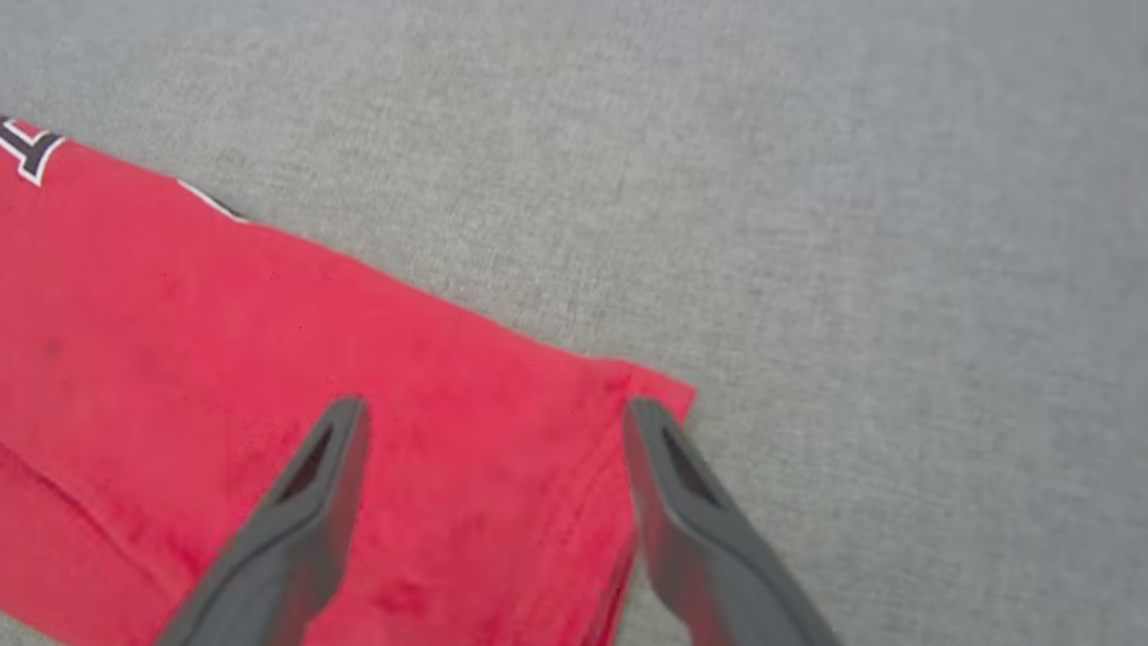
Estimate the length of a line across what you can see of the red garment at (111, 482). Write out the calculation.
Physical size ≈ 13.6 cm
Endpoints: (46, 633), (229, 214)
Apparent size = sqrt((229 - 46)^2 + (633 - 214)^2) = 457 px
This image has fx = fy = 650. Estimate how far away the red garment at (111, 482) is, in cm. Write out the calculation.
Distance = focal length * physical size / apparent size = 650 * 13.6 / 457 = 19.3 cm
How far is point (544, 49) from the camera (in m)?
0.235
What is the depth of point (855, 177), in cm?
19.9
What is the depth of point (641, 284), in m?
0.191
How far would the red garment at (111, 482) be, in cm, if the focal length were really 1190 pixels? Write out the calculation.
Distance = focal length * physical size / apparent size = 1190 * 13.6 / 457 = 35.4 cm
